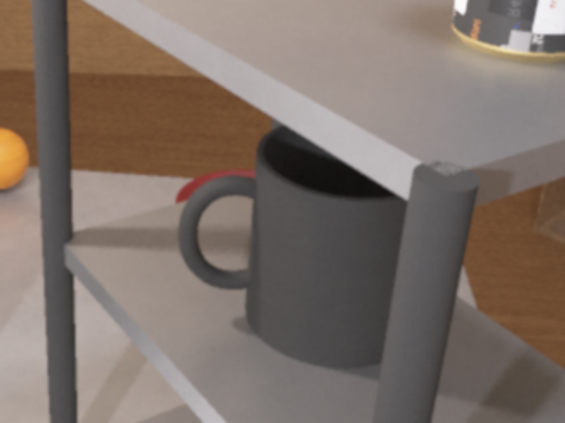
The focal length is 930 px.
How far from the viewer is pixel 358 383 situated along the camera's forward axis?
1.479 ft

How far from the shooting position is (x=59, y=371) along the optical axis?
1.890ft

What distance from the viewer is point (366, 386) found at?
1.474 feet

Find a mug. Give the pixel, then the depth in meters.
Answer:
(309, 251), 0.430 meters

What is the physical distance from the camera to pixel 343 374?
45.5 cm

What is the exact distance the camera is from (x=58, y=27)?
0.466 meters

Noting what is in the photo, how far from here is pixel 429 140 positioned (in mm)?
290

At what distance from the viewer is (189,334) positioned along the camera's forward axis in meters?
0.470

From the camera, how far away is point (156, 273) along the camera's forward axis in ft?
1.685
